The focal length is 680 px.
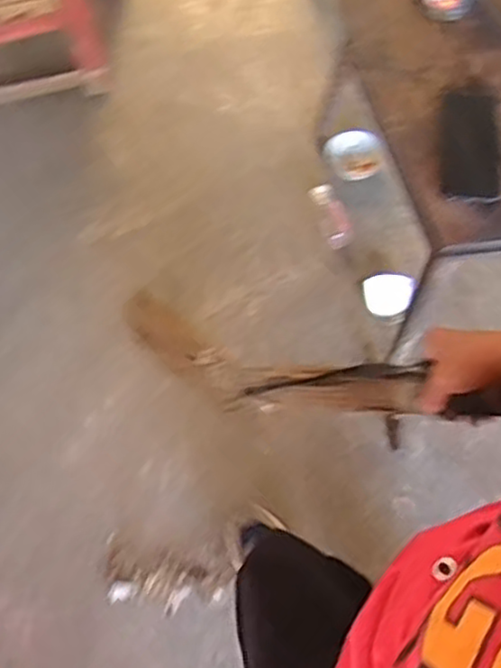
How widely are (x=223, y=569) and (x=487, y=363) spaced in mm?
844

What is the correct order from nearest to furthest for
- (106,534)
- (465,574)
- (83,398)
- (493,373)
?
(465,574) → (493,373) → (106,534) → (83,398)

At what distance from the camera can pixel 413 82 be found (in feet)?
2.861

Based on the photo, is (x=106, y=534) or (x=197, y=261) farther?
(x=197, y=261)

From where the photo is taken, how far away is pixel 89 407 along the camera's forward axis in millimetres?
1464

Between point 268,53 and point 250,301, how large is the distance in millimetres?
676

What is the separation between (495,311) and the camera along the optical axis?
1.437 metres

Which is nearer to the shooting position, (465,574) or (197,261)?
(465,574)

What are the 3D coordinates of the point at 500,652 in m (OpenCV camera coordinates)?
(0.105, 0.128, 0.308)

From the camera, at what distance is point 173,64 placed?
169.4 cm

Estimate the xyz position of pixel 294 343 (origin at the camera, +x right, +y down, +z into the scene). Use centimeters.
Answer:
(9.3, 1.1, 143.0)

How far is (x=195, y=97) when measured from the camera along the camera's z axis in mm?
1652

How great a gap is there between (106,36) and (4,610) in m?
1.232

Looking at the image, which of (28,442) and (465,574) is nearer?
(465,574)

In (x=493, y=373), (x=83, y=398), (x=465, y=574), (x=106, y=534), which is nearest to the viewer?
(x=465, y=574)

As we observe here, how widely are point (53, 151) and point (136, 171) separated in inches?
7.76

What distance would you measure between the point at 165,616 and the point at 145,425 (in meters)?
0.347

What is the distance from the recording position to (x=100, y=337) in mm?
1478

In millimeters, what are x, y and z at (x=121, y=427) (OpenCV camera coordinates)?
(-256, 173, 1462)

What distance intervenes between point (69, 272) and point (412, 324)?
76.0 centimetres

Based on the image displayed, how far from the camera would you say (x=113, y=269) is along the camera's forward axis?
4.917 feet

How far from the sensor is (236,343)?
1.466 meters

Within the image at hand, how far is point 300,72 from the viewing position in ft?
5.277
